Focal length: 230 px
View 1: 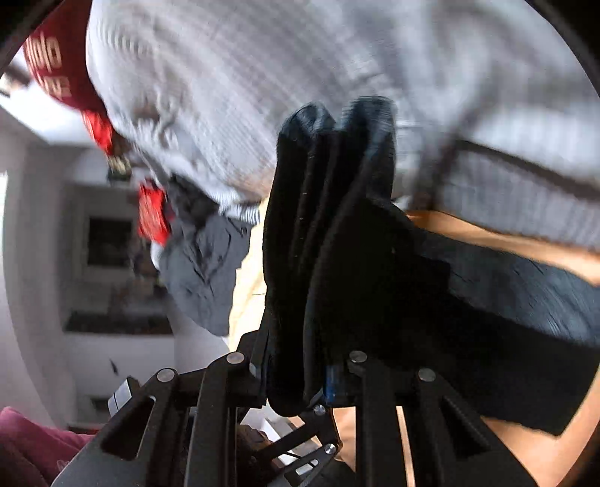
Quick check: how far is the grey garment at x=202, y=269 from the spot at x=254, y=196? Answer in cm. 34.2 cm
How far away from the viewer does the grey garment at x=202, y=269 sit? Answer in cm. 72.0 cm
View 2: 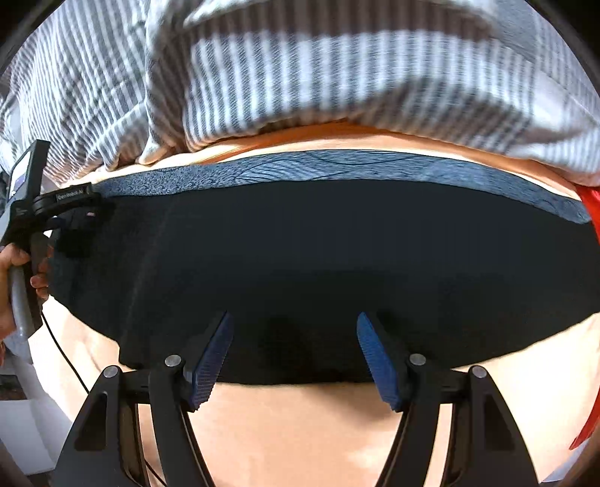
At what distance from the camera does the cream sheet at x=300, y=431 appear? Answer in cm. 11.6 cm
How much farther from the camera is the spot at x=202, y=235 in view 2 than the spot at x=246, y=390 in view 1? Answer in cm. 12.1 cm
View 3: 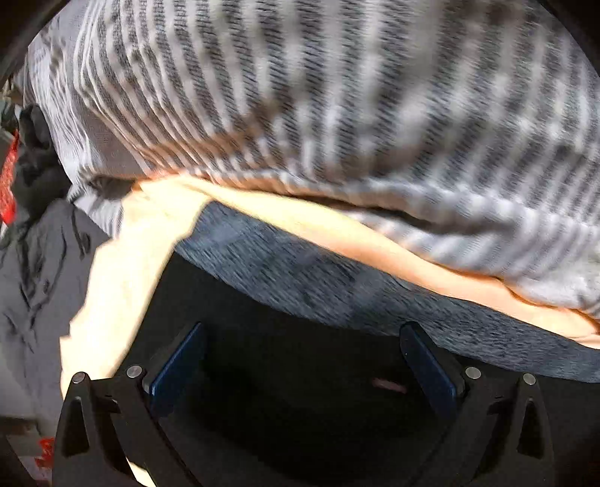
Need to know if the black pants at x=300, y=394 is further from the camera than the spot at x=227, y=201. no
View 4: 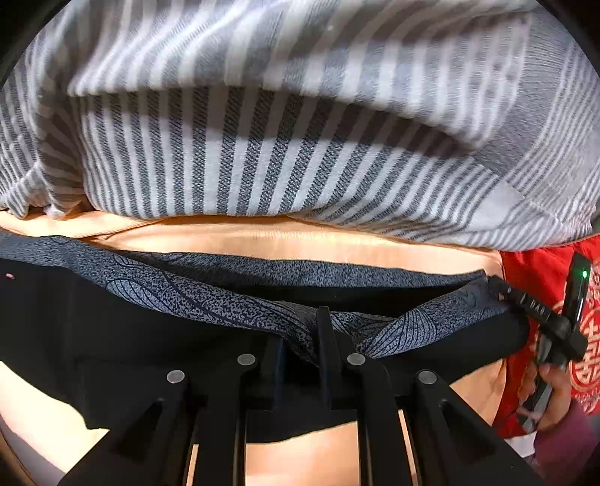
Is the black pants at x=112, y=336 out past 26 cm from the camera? no
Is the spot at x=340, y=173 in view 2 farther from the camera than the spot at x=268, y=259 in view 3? yes
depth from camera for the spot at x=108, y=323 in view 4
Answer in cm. 12.1 cm
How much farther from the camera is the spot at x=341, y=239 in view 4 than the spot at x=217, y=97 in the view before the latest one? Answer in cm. 9.9 cm
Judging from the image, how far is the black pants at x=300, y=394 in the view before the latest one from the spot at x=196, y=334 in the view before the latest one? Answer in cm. 5.8 cm
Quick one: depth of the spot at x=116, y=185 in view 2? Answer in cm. 22.8 cm
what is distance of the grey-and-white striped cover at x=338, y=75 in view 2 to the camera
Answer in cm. 12.9 cm
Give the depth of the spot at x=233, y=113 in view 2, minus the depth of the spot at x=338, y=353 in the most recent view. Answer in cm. 9.7 cm
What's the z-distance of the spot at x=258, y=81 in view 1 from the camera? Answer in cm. 19.9 cm
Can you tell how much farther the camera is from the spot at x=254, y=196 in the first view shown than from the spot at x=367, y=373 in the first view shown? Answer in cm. 45.8 cm
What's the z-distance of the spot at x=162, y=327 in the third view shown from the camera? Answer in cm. 11.9 cm
